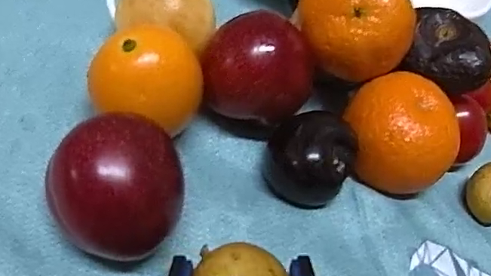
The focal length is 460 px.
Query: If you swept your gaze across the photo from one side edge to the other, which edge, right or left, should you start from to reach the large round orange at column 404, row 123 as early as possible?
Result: Right
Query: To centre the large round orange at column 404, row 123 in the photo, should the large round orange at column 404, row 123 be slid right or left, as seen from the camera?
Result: Left
